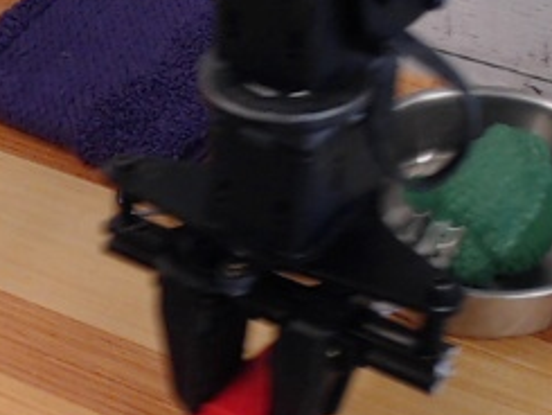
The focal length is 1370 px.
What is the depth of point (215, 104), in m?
0.311
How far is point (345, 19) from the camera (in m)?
0.301
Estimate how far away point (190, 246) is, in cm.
36.0
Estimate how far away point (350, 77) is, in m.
0.314
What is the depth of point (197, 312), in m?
0.361
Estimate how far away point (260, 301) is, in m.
0.358
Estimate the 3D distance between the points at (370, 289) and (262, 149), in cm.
4.3
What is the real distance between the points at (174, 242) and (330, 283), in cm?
4.4
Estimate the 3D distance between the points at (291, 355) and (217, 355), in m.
0.040
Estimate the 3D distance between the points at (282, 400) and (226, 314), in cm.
3.1
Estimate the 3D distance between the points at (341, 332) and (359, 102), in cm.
6.0
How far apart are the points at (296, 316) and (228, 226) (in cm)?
2.9
